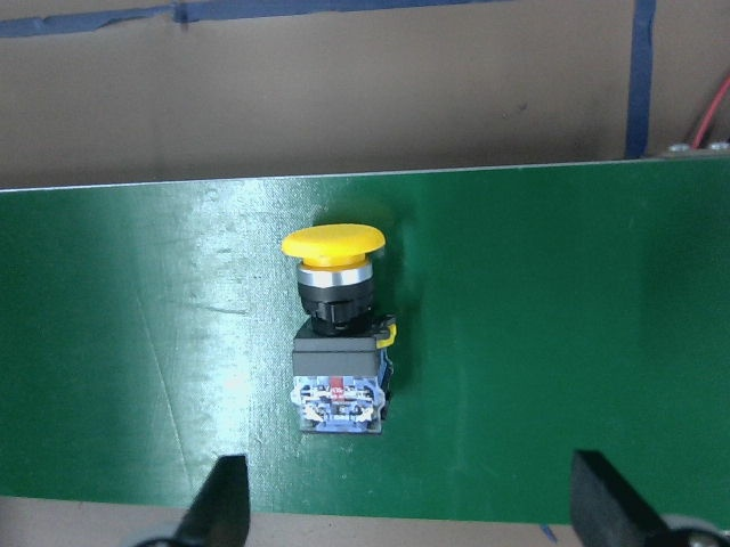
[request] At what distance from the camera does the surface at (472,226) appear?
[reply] Estimated at 0.210 m.
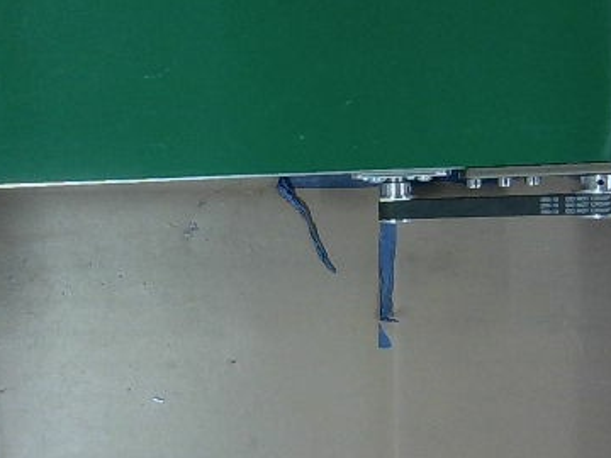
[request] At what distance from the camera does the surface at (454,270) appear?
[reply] Estimated at 0.465 m.
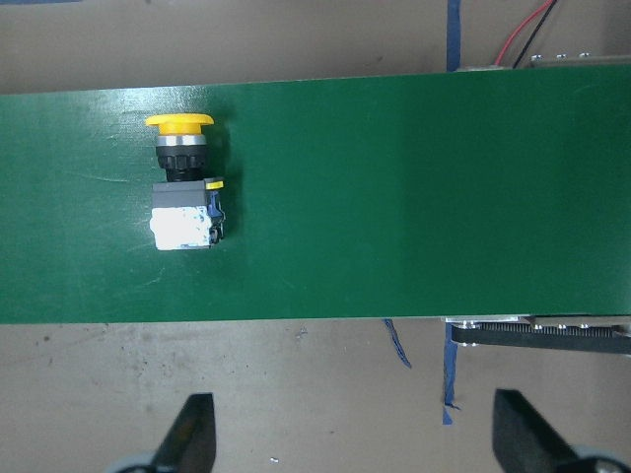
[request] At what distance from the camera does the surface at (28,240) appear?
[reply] Estimated at 0.300 m.
